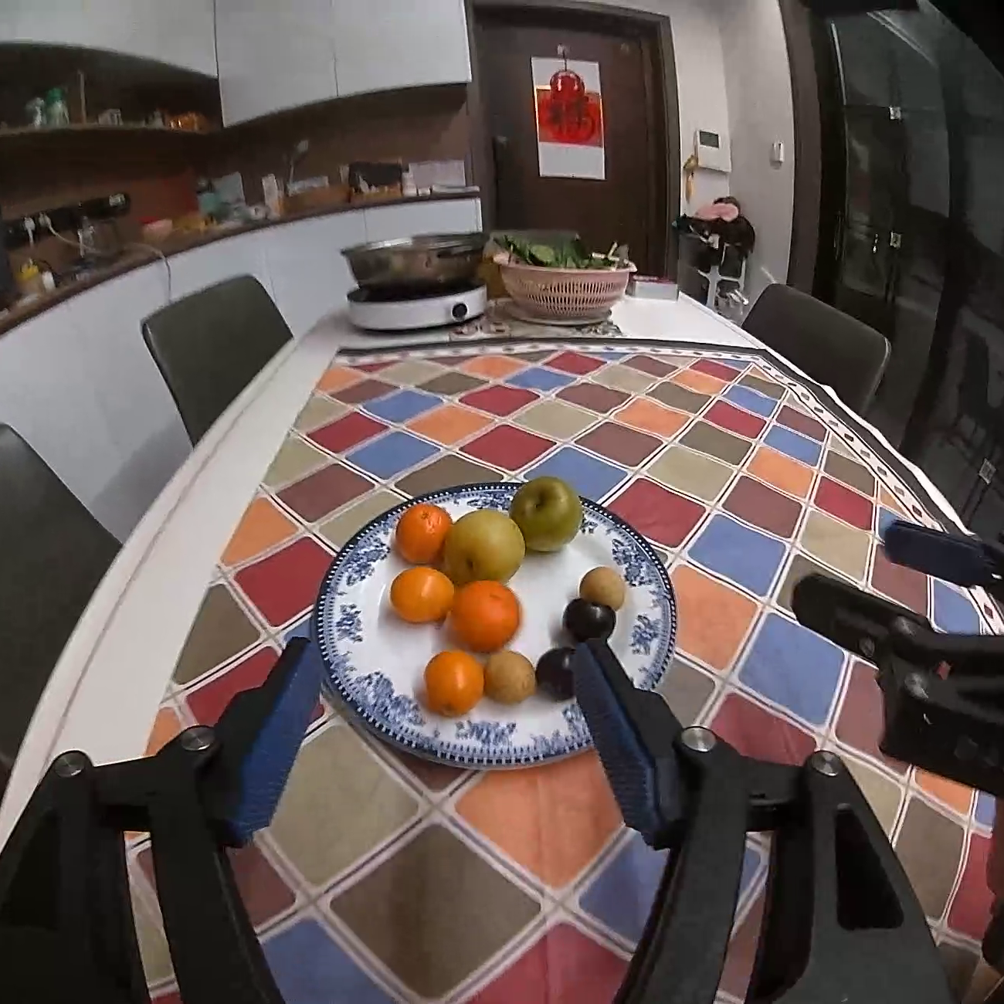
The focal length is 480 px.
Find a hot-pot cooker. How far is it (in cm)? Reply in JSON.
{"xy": [415, 298], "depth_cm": 69.8}
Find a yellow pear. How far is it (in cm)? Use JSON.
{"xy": [484, 546], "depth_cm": 27.2}
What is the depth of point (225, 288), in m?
0.80
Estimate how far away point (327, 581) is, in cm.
29.5
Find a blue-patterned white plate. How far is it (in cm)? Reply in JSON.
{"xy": [646, 629], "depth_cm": 25.0}
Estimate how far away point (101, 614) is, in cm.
29.8
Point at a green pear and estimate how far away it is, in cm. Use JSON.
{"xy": [547, 513], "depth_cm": 29.1}
